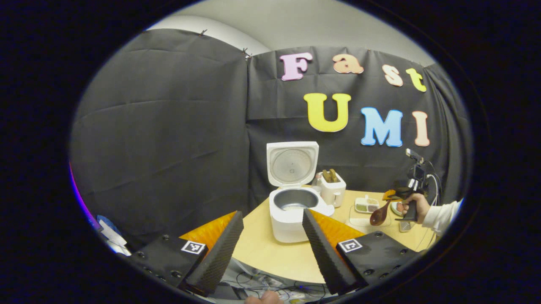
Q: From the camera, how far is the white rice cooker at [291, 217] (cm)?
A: Approximately 42.9 centimeters
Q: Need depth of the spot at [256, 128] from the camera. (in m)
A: Approximately 1.194 meters
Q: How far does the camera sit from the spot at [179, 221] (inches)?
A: Approximately 23.8 inches
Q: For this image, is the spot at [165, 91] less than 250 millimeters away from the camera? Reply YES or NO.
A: NO
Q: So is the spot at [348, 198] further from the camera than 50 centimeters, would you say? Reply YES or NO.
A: YES
